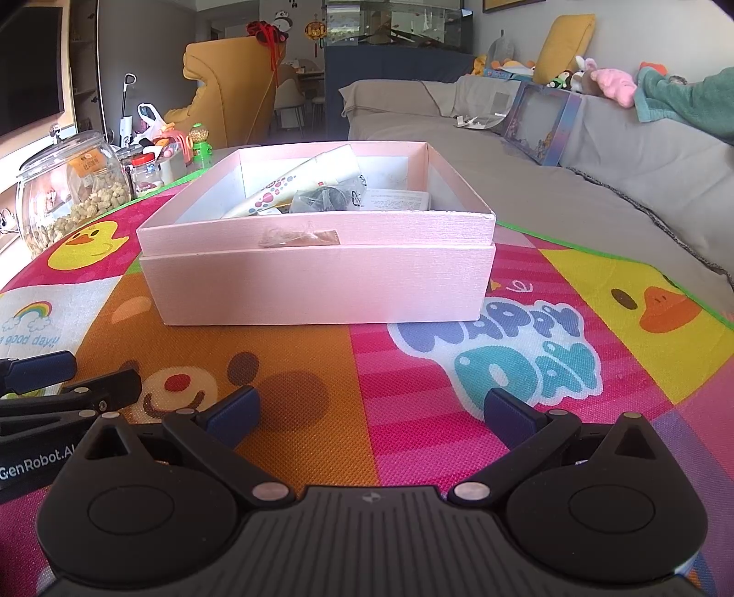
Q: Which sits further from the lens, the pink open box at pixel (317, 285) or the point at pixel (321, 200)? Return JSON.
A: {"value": "point at pixel (321, 200)"}
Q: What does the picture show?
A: A pink box holding assorted items sits on a colourful cartoon-patterned cloth in front of a black gripper, with a sofa and a yellow armchair behind.
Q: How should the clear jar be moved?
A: Grip it firmly around the body and keep it upright so its contents don't spill.
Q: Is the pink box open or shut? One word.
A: Open
